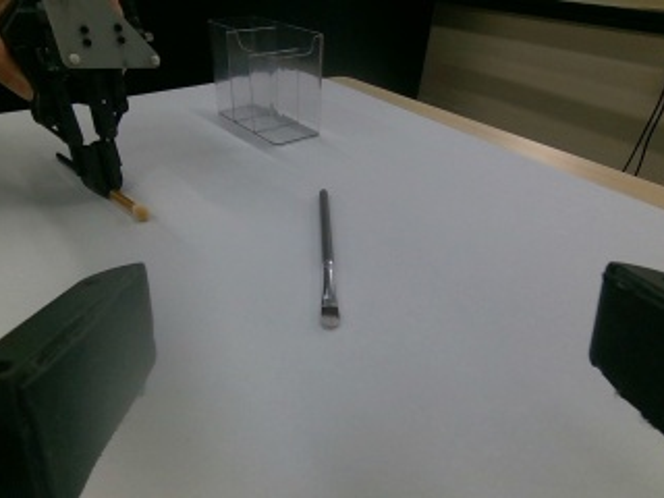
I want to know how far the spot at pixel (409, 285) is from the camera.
28.0 centimeters
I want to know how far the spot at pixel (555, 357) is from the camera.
23.4 centimeters
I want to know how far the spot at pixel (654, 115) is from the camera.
125.8 centimeters
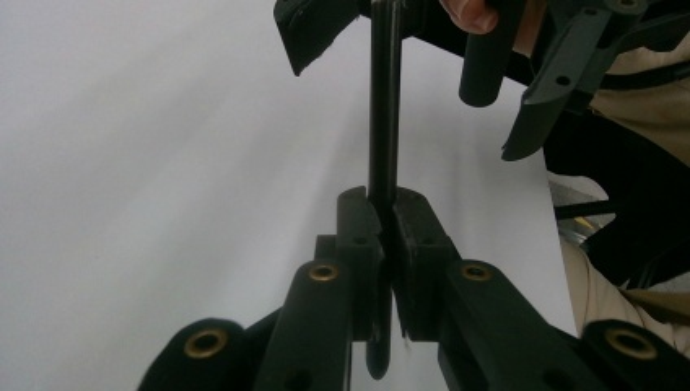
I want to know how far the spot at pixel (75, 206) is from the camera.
18.3 centimeters
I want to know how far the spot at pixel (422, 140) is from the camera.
32.0 centimeters
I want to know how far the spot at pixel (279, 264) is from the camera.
19.6 centimeters
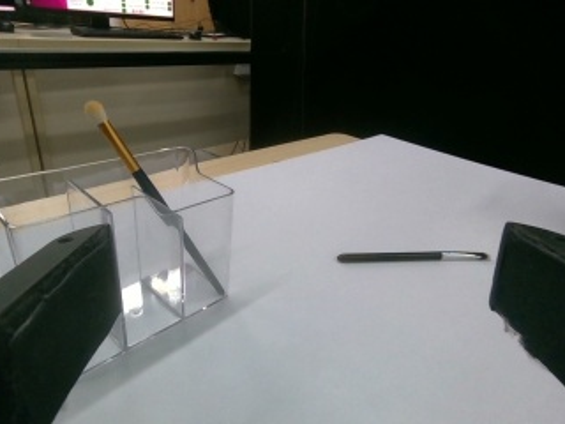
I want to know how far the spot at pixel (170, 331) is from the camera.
25.1 centimeters
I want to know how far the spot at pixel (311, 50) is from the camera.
157.2 centimeters
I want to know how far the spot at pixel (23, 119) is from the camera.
125.0 centimeters
